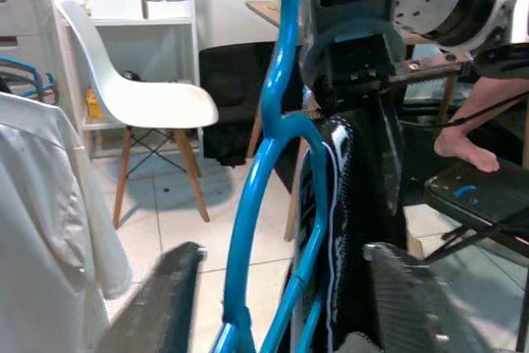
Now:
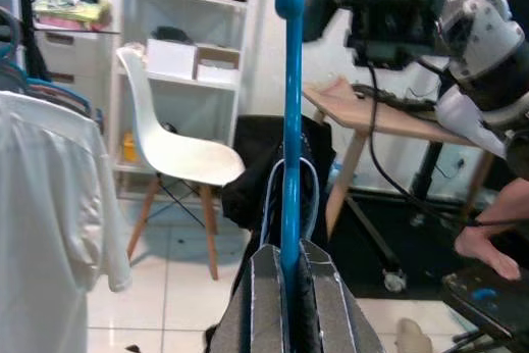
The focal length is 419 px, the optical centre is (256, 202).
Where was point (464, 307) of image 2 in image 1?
[447, 207]
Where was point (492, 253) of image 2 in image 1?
[471, 149]
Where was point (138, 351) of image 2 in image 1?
hidden
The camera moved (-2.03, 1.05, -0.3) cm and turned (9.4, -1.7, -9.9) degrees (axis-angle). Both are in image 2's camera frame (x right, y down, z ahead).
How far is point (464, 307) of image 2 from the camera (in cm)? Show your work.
Same point in image 1: (447, 207)
Lens distortion: small
Corrected for the turn = (447, 207) rotated by (-9.4, 1.7, 9.9) degrees = (457, 312)
Parallax in x = 457 - 464 = -7 px, too small to triangulate
Estimated depth: about 105.7 cm
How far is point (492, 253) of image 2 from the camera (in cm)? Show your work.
Same point in image 1: (471, 149)
Lens distortion: small
Corrected for the turn = (471, 149) rotated by (-9.4, 1.7, 9.9) degrees = (487, 257)
Parallax in x = 487 - 492 = -5 px, too small to triangulate
Estimated depth: about 122.2 cm
